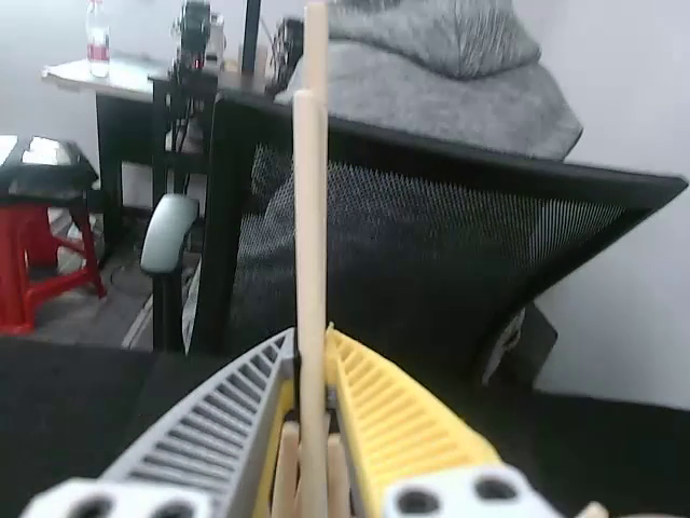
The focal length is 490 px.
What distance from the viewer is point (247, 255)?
507 millimetres

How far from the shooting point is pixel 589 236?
511 millimetres

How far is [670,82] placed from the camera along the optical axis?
3.095 ft

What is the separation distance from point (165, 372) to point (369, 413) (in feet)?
1.111

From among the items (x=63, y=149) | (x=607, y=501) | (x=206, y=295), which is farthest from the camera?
(x=63, y=149)

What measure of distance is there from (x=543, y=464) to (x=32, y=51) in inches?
76.11

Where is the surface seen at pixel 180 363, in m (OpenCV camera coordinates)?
(-0.127, 0.091, 0.408)

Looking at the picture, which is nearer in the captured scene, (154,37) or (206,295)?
(206,295)

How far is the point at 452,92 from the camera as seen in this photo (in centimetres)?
62.5

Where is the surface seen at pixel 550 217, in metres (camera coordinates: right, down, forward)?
(0.208, -0.034, 0.471)

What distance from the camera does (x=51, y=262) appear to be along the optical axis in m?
1.529

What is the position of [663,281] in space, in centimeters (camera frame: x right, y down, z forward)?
(61.4, 5.2, 91.3)

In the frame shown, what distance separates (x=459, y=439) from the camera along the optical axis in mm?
87

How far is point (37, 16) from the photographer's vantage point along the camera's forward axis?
1613mm

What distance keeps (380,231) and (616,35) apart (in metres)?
0.988

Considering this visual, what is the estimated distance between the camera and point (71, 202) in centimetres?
134.1

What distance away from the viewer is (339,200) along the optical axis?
1.461 feet

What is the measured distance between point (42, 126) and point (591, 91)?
1.770 metres

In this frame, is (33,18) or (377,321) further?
(33,18)

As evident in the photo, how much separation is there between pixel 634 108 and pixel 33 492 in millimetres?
1182

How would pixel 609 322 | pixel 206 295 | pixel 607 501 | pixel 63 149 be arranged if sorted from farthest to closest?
1. pixel 63 149
2. pixel 609 322
3. pixel 206 295
4. pixel 607 501

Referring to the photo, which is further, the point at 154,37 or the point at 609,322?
the point at 154,37

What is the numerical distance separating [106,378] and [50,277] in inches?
53.18
